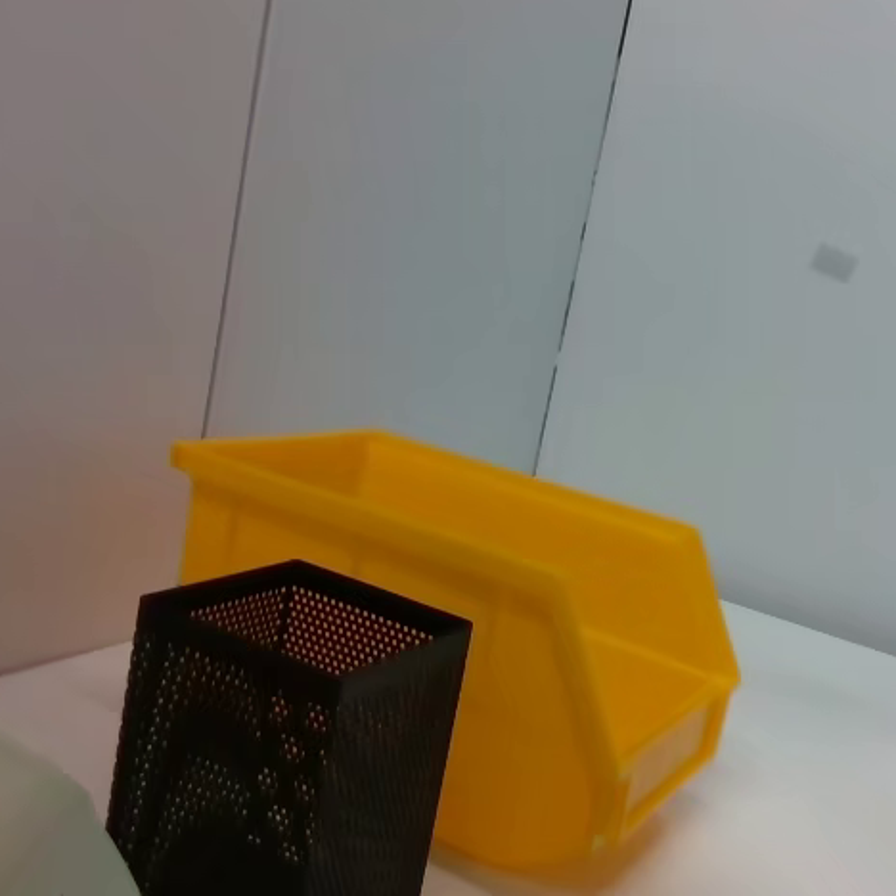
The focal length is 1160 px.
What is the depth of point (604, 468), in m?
0.94
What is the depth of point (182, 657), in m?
0.32
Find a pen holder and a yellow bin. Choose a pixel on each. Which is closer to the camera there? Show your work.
Pen holder: at (288, 745), depth ≈ 31.0 cm
Yellow bin: at (498, 630), depth ≈ 41.6 cm
Compare the depths: 31.0 < 41.6
Closer to the camera: pen holder
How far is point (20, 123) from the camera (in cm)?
45.9
